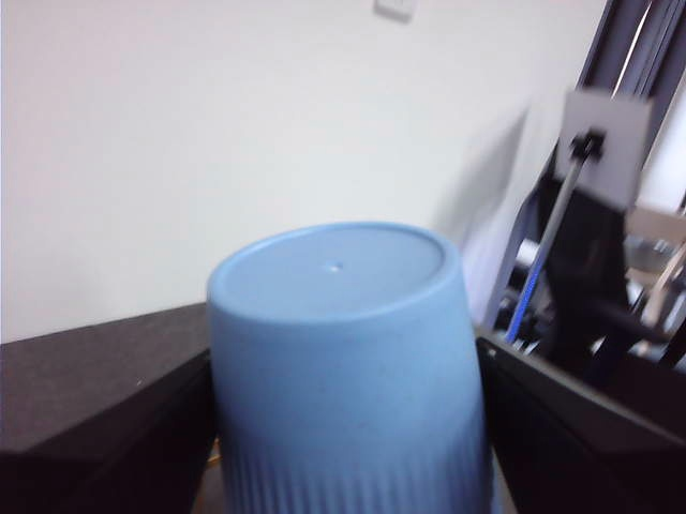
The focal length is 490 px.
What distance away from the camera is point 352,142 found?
0.80 metres

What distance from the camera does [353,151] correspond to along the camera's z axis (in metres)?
0.81

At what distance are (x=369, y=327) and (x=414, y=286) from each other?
14 millimetres

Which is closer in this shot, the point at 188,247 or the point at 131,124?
the point at 131,124

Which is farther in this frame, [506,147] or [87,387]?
[506,147]

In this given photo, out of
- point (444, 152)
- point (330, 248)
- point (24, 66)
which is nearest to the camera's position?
point (330, 248)

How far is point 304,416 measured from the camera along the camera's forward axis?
88 mm

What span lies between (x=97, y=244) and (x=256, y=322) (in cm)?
60.7

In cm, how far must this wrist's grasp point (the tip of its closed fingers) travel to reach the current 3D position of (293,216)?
67.5

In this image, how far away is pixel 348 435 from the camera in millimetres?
88

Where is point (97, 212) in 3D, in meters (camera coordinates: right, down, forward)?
(-0.309, -0.055, 0.596)

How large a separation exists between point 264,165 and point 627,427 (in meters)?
0.68

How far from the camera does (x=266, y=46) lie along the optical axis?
0.64 metres

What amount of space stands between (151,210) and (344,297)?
60.8 centimetres

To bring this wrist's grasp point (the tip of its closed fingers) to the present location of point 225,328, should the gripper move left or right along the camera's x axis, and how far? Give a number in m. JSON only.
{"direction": "left", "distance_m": 0.024}

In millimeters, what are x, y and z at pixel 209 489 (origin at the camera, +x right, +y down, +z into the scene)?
(-134, 221, 466)

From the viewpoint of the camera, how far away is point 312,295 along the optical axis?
9.4cm

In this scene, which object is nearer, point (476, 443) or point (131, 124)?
point (476, 443)

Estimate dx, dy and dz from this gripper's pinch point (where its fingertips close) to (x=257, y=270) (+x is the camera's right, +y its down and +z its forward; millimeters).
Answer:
(-20, -24, -26)

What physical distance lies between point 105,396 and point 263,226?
32.6cm

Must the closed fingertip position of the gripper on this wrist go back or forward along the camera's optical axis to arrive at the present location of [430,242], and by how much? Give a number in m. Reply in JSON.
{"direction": "back", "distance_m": 0.019}

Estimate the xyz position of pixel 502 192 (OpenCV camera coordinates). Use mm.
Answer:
(363, -157, 1170)

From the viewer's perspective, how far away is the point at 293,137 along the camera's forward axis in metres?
0.73

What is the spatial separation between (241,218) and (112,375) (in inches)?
10.86

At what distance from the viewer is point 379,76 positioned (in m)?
0.78

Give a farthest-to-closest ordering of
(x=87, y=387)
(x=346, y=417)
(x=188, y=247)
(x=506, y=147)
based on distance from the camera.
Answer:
(x=506, y=147) → (x=188, y=247) → (x=87, y=387) → (x=346, y=417)

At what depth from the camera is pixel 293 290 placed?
0.317 feet
